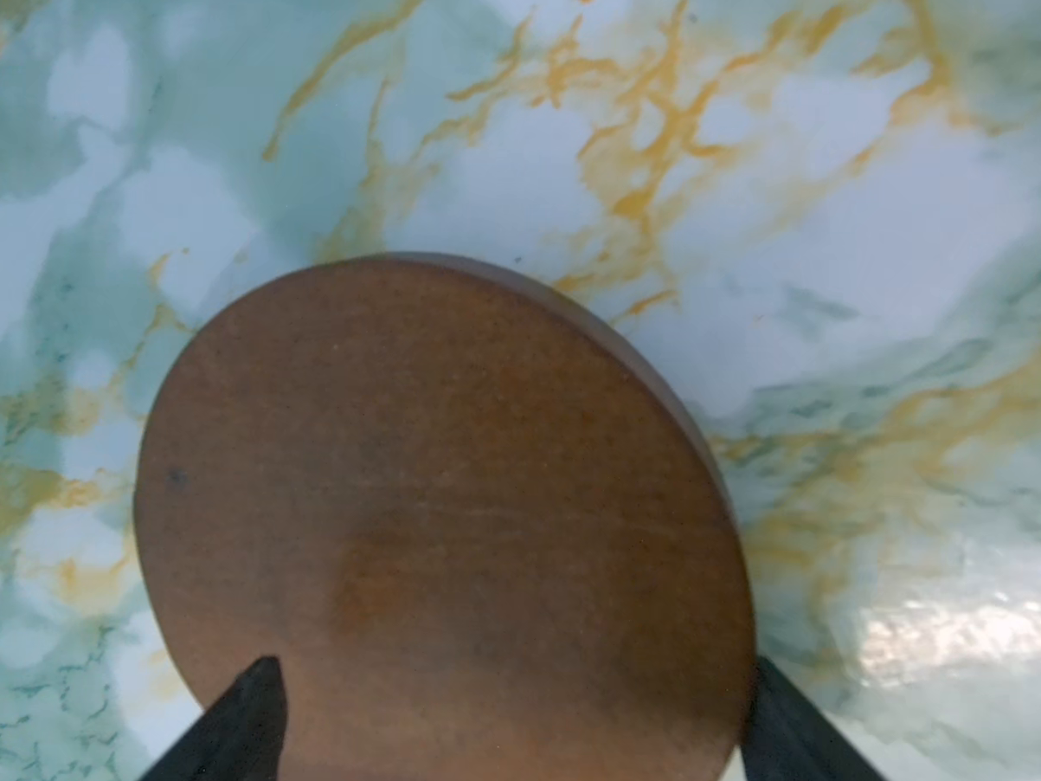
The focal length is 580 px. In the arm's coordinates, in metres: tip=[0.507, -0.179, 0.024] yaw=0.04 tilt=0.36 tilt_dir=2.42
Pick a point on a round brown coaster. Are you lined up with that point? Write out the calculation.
Round brown coaster: pixel (440, 557)
Spot straight below the gripper: (499, 690)
Error right in the picture ~ -0.009 m
Error up in the picture ~ 0.021 m
Picture right, in the arm's axes = (cos(yaw), sin(yaw)) = (cos(0.04), sin(0.04)) = (0.999, 0.040)
Picture up, in the arm's axes = (-sin(yaw), cos(yaw)) = (-0.040, 0.999)
Move = error right * picture right + error up * picture up = -0.009 * (0.999, 0.040) + 0.021 * (-0.040, 0.999) = (-0.010, 0.021) m
Target = tip + move = (0.507, -0.179) + (-0.010, 0.021) = (0.497, -0.158) m
Distance to move = sqrt((-0.010)**2 + 0.021**2) = 0.023 m
Lined up (within 0.02 m)? 0.023 >= 0.02, so no
